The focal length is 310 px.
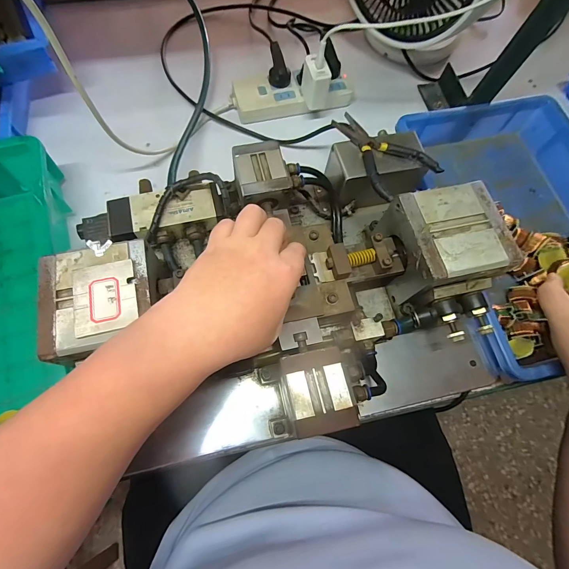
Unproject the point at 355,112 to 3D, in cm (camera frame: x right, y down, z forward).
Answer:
(11.6, -28.6, 54.0)

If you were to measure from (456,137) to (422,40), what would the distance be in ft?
0.518

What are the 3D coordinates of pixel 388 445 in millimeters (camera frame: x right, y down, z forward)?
(162, 256, 504)

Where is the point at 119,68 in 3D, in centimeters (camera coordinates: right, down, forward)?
(-29.2, -37.7, 54.2)

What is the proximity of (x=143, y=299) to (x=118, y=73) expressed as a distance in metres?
0.502

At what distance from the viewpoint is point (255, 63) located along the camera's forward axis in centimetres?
54.9

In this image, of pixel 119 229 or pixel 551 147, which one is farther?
pixel 551 147

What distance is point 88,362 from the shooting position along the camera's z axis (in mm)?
189

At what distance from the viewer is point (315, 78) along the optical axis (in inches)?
17.89

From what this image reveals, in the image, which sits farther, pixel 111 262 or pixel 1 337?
pixel 1 337

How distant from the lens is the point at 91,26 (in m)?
0.609

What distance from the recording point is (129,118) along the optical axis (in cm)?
50.8

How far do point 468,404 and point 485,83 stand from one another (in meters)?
0.965

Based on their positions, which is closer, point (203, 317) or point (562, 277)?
point (203, 317)

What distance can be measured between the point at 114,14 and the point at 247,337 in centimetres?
78.3

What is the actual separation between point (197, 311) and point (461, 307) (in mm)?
268

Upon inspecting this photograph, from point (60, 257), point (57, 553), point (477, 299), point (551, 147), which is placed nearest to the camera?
point (57, 553)

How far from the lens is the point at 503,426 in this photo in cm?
106.2

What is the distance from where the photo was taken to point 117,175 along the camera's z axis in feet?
1.532

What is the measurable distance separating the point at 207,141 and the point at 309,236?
28.1cm

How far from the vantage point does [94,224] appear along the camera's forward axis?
350 mm

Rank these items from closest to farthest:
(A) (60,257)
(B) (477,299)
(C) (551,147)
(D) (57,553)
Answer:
1. (D) (57,553)
2. (A) (60,257)
3. (B) (477,299)
4. (C) (551,147)

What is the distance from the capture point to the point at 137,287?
0.259 m
